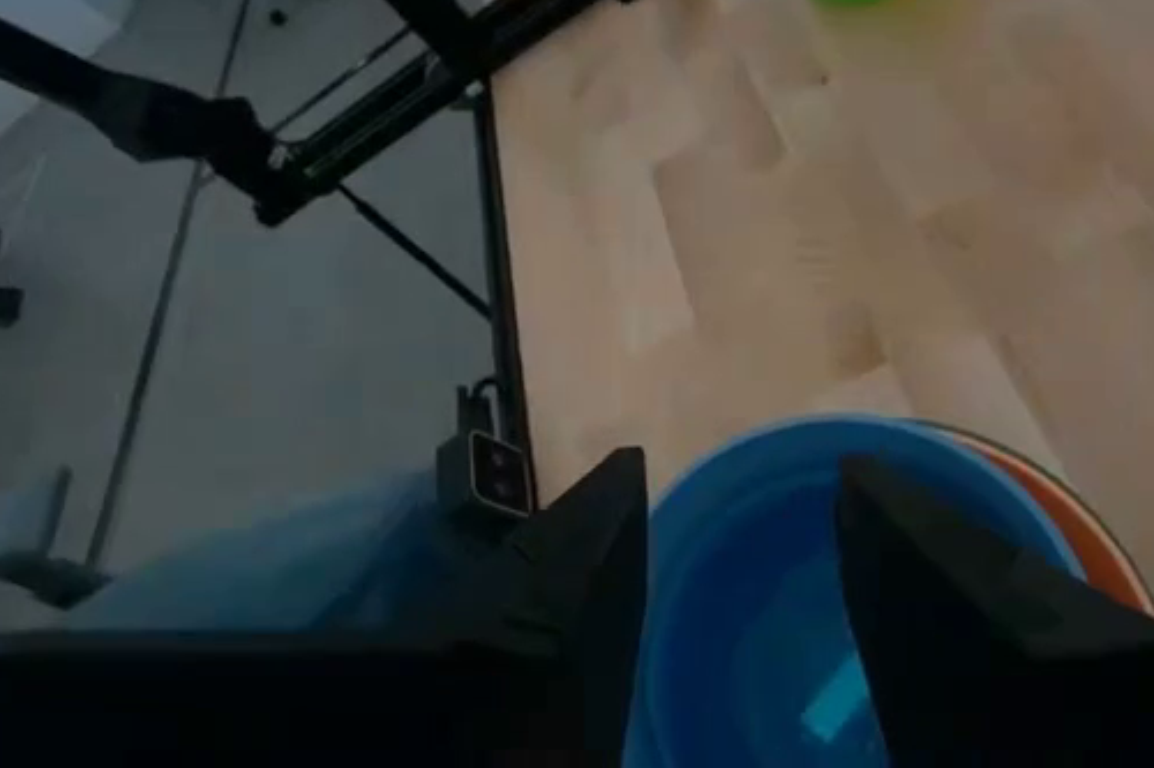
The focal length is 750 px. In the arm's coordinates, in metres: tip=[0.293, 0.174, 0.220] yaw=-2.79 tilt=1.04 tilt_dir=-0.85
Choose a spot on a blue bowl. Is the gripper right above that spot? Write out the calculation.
Blue bowl: pixel (753, 688)
Spot straight below the gripper: (1014, 696)
Gap right in the picture ≈ -0.074 m
Gap up in the picture ≈ -0.001 m
Picture right, in the arm's axes = (cos(yaw), sin(yaw)) = (cos(-2.79), sin(-2.79)) = (-0.939, -0.344)
Picture up, in the arm's axes = (-sin(yaw), cos(yaw)) = (0.344, -0.939)
Move = gap right × picture right + gap up × picture up = -0.074 × (-0.939, -0.344) + (-0.001) × (0.344, -0.939) = (0.069, 0.026) m
Target = tip + move = (0.293, 0.174) + (0.069, 0.026) = (0.362, 0.200) m
Distance to move = √(0.069² + 0.026²) = 0.074 m
Lined up (within 0.02 m)? 0.074 ≥ 0.02, so no
